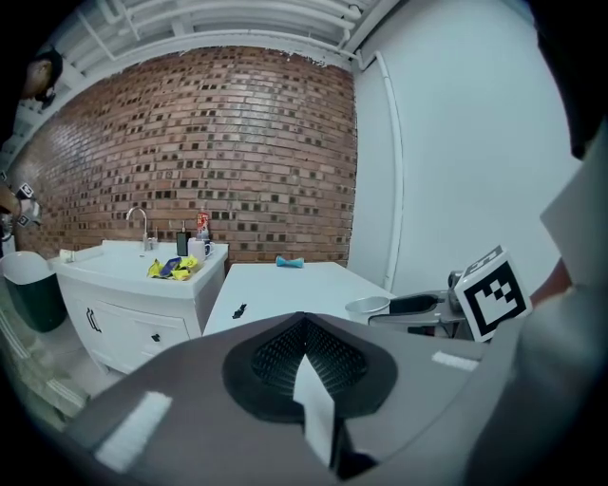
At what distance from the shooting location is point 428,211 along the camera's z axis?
0.496m

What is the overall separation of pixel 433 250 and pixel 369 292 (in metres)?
0.338

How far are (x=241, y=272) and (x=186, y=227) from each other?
1.616 feet

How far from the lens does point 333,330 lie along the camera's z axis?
0.074m

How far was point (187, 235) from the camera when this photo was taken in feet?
2.127

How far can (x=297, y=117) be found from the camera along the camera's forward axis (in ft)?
2.570

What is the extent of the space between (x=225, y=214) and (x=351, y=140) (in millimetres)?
1024

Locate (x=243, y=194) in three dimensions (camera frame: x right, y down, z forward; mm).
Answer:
(-351, -283, 778)

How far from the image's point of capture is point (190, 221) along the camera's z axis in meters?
0.708

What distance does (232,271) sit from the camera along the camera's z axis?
59.4 centimetres

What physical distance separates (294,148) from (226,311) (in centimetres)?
93.3

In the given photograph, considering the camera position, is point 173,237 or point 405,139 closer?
point 405,139

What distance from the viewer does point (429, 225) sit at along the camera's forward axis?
49.5 cm

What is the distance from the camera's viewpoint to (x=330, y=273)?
670 mm

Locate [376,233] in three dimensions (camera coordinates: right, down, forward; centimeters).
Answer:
(43.1, -5.0, 79.4)

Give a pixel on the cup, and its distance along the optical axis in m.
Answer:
[367,306], 0.231 m

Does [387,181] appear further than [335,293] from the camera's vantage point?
Yes

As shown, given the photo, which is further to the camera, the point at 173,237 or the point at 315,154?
the point at 315,154
